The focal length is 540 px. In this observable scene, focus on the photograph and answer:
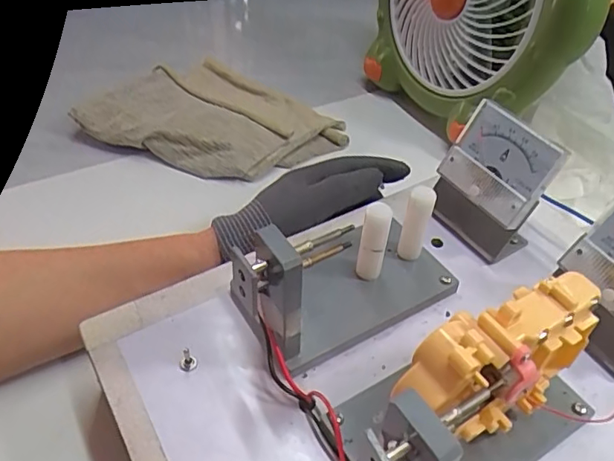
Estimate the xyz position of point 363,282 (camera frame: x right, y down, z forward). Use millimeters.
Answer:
(34, 31, 317)

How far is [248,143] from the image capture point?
19.85 inches

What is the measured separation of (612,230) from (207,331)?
22.7 centimetres

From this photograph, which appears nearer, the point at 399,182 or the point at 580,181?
the point at 399,182

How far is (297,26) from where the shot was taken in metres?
0.77

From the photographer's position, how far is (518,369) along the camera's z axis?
201 mm

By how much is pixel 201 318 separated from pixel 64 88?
33.9cm

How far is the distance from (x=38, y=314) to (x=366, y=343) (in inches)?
7.84

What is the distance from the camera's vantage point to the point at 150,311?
1.004 ft

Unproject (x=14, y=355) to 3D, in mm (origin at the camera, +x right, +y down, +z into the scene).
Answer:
(-178, 76, 327)

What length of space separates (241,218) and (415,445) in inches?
8.60

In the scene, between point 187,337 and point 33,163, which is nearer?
point 187,337

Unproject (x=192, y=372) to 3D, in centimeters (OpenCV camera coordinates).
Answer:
(-6.0, 7.4, 28.0)

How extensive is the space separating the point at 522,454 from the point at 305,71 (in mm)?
577

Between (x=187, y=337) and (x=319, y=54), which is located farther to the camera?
(x=319, y=54)

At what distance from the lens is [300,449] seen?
257 millimetres

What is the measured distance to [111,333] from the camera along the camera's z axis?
11.52 inches

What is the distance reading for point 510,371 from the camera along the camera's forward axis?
20.3 centimetres

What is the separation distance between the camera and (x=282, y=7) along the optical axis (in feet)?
2.70

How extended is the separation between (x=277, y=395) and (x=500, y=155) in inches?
7.63

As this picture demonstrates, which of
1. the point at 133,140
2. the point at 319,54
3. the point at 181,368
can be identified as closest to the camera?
the point at 181,368

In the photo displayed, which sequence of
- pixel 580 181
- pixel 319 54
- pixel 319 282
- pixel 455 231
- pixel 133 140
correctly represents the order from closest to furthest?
pixel 319 282, pixel 455 231, pixel 580 181, pixel 133 140, pixel 319 54

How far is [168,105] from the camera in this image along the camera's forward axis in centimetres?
54.6
